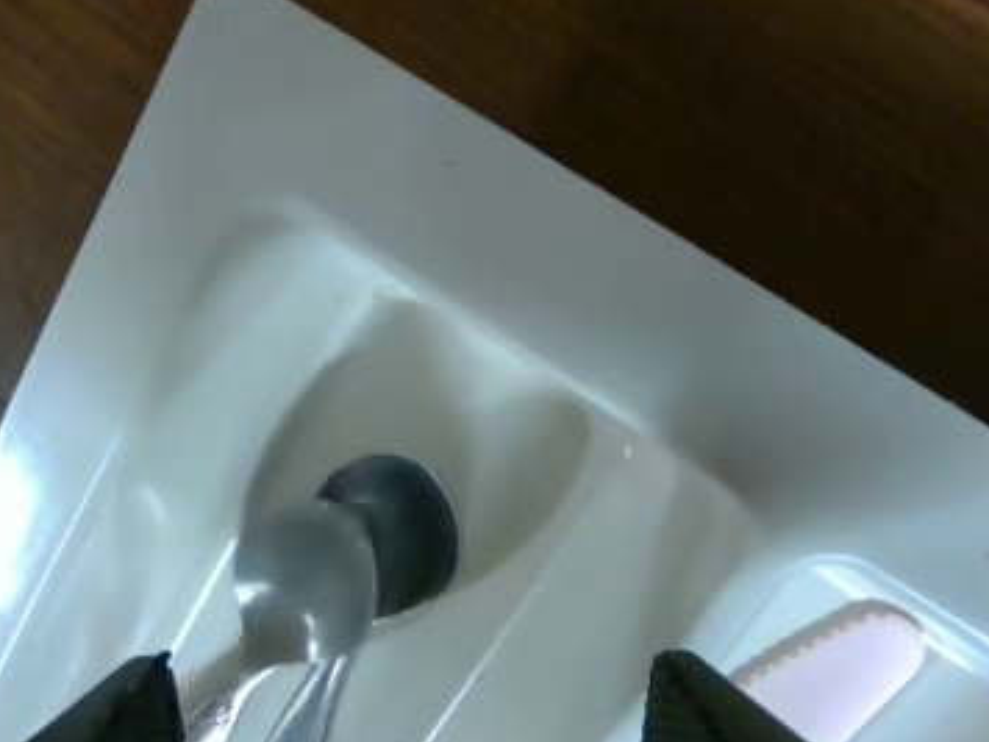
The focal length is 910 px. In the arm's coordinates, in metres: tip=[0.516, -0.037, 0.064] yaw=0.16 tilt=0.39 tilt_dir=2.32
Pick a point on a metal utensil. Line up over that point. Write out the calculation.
Metal utensil: at (320, 587)
Going straight down, the gripper lands at: (499, 521)
Gap right in the picture ≈ -0.024 m
Gap up in the picture ≈ -0.005 m
Picture right, in the arm's axes = (cos(yaw), sin(yaw)) = (cos(0.16), sin(0.16)) = (0.987, 0.159)
Picture up, in the arm's axes = (-sin(yaw), cos(yaw)) = (-0.159, 0.987)
Move = gap right * picture right + gap up * picture up = -0.024 * (0.987, 0.159) + (-0.005) * (-0.159, 0.987) = (-0.023, -0.009) m
Target = tip + move = (0.516, -0.037) + (-0.023, -0.009) = (0.493, -0.046) m
Length of the move = sqrt((-0.023)^2 + (-0.009)^2) = 0.025 m
Lined up already (within 0.02 m)? 0.025 >= 0.02, so no
